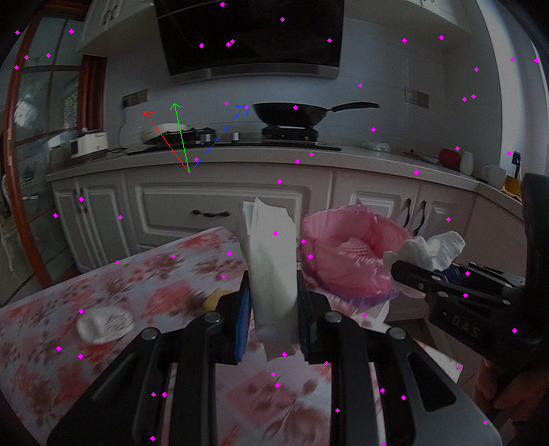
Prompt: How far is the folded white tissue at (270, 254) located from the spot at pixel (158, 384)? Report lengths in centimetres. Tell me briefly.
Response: Close to 7.9 cm.

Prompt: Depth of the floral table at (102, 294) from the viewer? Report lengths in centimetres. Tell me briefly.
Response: 28.0 cm or so.

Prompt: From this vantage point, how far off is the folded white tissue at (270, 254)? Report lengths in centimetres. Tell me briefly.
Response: Around 10.6 cm.

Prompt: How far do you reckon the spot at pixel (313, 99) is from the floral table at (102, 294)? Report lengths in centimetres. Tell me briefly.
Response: The distance is about 116.1 cm.

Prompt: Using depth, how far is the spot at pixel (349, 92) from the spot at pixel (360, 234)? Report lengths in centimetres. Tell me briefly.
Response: I get 85.0 cm.

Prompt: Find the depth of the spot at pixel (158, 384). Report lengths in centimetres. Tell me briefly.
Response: 4.6 cm from the camera.

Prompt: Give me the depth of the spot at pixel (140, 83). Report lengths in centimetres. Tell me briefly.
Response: Approximately 95.1 cm.

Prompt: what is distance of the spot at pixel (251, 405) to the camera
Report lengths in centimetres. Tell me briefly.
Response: It's 16.5 cm away.

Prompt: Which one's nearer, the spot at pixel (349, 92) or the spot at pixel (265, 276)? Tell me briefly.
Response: The spot at pixel (265, 276), by the look of it.

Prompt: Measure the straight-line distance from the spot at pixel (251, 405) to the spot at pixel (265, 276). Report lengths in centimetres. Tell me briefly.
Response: Around 18.0 cm.

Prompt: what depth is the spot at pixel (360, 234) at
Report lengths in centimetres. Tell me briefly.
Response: Maybe 50.7 cm.

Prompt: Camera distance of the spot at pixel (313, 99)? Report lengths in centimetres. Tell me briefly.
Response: Close to 94.9 cm.

